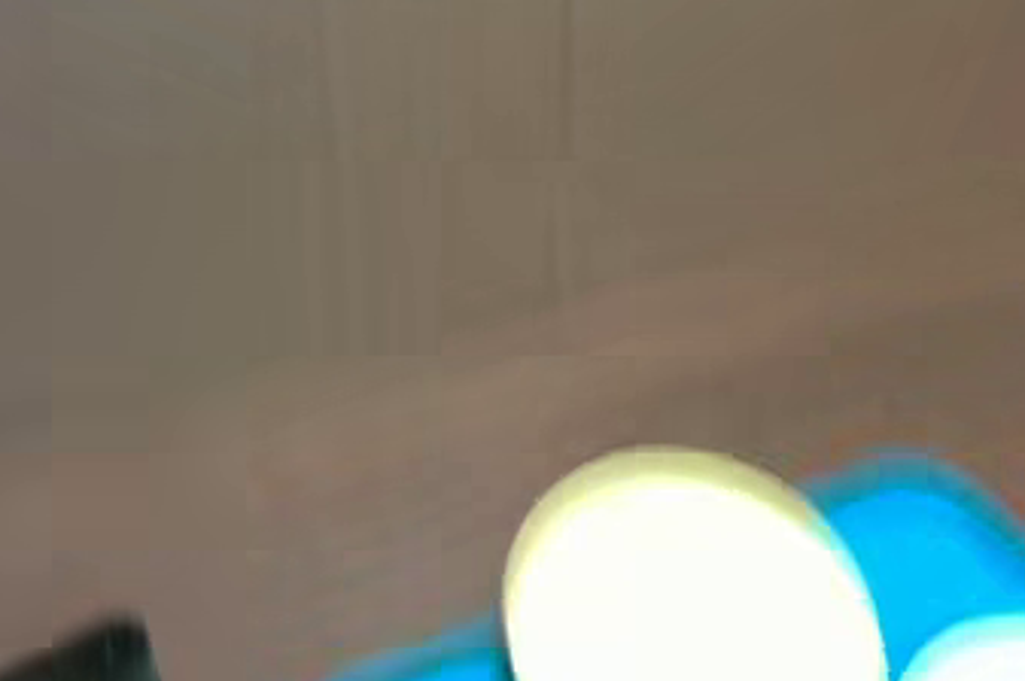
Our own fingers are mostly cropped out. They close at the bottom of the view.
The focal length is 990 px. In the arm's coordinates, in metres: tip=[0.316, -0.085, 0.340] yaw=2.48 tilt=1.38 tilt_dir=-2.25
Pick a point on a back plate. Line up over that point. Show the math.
Back plate: at (698, 627)
Spot straight below the gripper: below the picture
Gap right in the picture ≈ 0.072 m
Gap up in the picture ≈ 0.254 m
Picture right, in the arm's axes = (cos(yaw), sin(yaw)) = (cos(2.48), sin(2.48)) = (-0.789, 0.614)
Picture up, in the arm's axes = (-sin(yaw), cos(yaw)) = (-0.614, -0.789)
Move = gap right × picture right + gap up × picture up = 0.072 × (-0.789, 0.614) + 0.254 × (-0.614, -0.789) = (-0.213, -0.156) m
New position = tip + move = (0.316, -0.085) + (-0.213, -0.156) = (0.103, -0.241) m
Length of the move = √((-0.213)² + (-0.156)²) = 0.264 m
Lined up already (within 0.02 m)? 0.264 ≥ 0.02, so no
